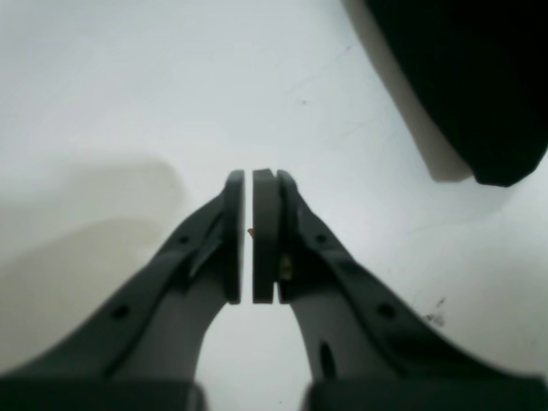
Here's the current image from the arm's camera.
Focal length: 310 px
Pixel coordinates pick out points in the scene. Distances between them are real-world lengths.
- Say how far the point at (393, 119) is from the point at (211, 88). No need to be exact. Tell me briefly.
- approx 10cm
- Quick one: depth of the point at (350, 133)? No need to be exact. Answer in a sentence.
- I'd estimate 18cm.
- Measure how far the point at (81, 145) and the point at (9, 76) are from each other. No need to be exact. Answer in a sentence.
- The distance is about 4cm.
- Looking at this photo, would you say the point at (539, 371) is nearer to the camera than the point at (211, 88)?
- no
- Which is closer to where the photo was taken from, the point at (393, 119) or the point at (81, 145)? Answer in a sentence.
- The point at (81, 145) is closer.
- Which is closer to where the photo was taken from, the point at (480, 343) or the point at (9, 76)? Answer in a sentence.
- The point at (9, 76) is closer.
